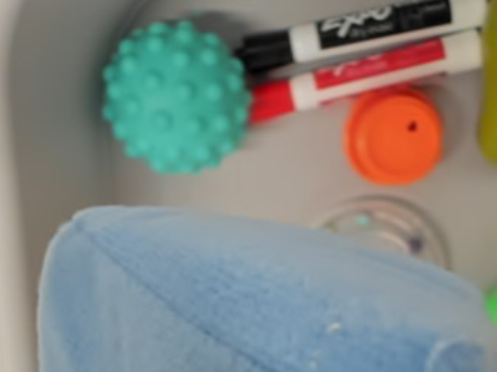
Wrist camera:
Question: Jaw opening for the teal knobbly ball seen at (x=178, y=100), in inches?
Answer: Just about 2.5 inches.

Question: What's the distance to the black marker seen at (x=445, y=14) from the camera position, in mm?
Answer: Close to 356 millimeters.

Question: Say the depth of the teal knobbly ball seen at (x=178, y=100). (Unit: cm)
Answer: Depth: 32.7 centimeters.

